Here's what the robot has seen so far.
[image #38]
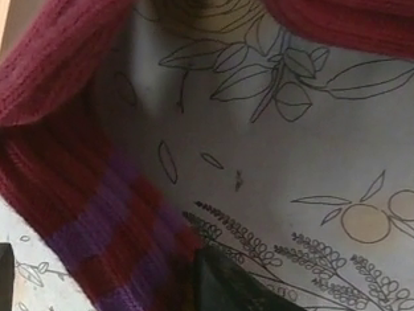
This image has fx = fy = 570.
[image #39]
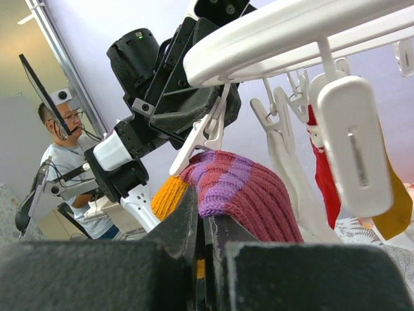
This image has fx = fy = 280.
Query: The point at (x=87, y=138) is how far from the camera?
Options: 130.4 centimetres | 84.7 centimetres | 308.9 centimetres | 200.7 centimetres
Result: 84.7 centimetres
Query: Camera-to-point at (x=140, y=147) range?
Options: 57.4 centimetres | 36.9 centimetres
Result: 36.9 centimetres
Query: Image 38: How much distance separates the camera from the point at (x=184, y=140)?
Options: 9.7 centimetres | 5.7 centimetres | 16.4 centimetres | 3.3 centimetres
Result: 16.4 centimetres
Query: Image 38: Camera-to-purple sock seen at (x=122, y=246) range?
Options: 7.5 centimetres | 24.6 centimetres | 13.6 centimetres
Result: 13.6 centimetres
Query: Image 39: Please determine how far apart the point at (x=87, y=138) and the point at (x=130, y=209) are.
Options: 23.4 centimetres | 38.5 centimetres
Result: 38.5 centimetres
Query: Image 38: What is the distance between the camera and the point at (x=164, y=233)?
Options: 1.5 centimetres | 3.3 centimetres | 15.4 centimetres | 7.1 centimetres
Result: 15.4 centimetres
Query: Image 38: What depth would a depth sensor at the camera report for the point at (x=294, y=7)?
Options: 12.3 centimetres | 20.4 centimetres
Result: 12.3 centimetres
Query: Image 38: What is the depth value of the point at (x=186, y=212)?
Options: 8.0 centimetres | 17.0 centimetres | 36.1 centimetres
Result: 17.0 centimetres
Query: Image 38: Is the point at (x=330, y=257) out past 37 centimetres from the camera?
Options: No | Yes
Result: No
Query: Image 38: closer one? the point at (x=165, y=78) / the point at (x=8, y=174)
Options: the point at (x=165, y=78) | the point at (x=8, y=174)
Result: the point at (x=8, y=174)
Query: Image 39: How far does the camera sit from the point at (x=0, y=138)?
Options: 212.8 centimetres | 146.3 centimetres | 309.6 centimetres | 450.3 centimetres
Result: 212.8 centimetres
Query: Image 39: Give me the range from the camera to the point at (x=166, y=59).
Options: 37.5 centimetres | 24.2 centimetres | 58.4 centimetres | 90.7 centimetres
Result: 24.2 centimetres
